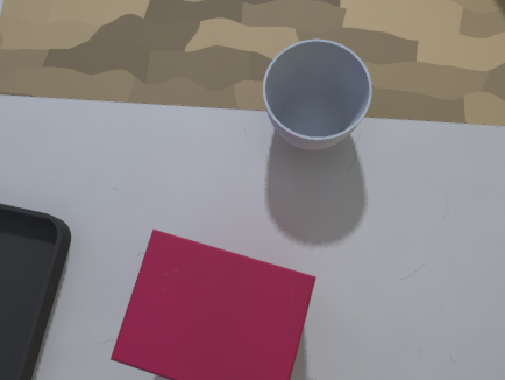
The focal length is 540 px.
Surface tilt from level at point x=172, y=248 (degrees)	0
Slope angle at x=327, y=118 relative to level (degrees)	0
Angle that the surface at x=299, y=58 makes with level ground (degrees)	82
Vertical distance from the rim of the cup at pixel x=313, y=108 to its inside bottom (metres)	0.039
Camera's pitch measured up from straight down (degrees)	13
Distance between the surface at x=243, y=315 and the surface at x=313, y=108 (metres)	0.135
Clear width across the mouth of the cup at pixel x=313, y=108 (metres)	0.047
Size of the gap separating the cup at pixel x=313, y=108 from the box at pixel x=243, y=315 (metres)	0.061
